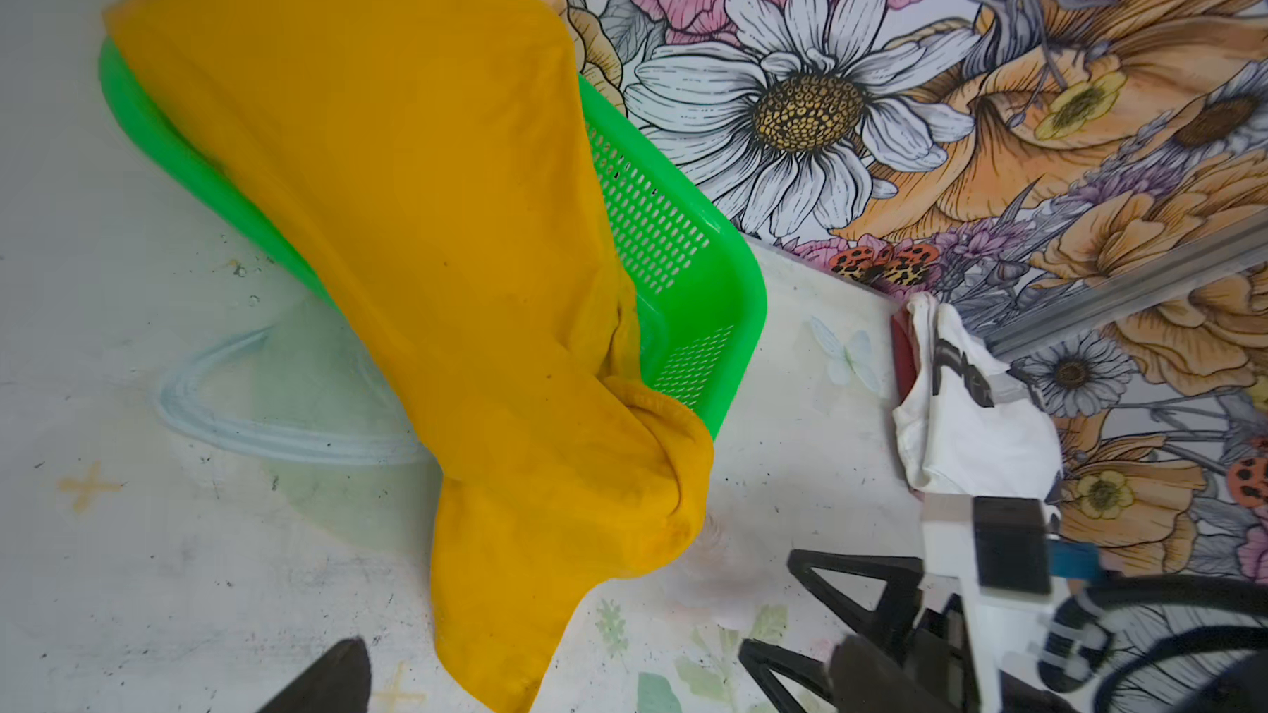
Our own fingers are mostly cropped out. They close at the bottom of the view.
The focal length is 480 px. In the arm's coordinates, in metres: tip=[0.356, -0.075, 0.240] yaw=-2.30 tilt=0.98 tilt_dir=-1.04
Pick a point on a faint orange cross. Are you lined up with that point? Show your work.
Faint orange cross: pixel (67, 485)
Going straight down, the gripper lands at: (438, 654)
Gap right in the image ≈ -0.189 m
Gap up in the image ≈ 0.074 m
Image right, in the arm's axes = (cos(yaw), sin(yaw)) = (cos(-2.30), sin(-2.30)) = (-0.666, -0.746)
Image up, in the arm's axes = (-sin(yaw), cos(yaw)) = (0.746, -0.666)
Move = gap right × image right + gap up × image up = -0.189 × (-0.666, -0.746) + 0.074 × (0.746, -0.666) = (0.181, 0.092) m
New position = tip + move = (0.356, -0.075) + (0.181, 0.092) = (0.537, 0.017) m
Distance to move = √(0.181² + 0.092²) = 0.203 m
Lined up (within 0.02 m)? 0.203 ≥ 0.02, so no
